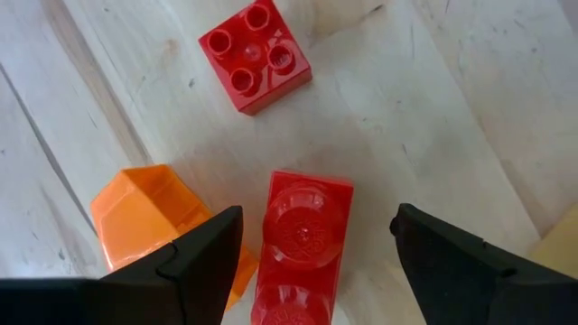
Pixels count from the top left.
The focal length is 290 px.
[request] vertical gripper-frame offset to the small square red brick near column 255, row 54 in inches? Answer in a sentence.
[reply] Relative to where the jaws point in the wrist view, the small square red brick near column 255, row 54 is 2.2in up.
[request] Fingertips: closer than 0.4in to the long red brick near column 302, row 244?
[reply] no
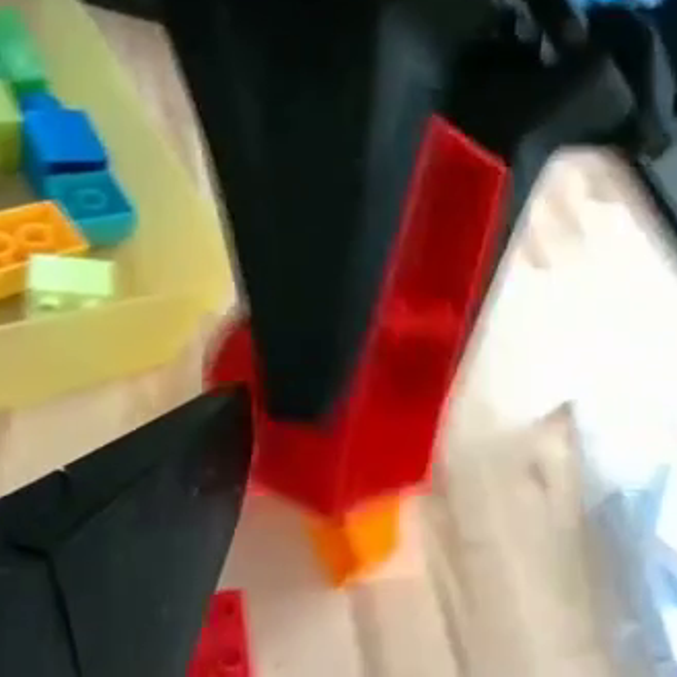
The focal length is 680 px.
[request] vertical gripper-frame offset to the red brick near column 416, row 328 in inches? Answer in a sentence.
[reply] Relative to where the jaws point in the wrist view, the red brick near column 416, row 328 is 0.4in up.
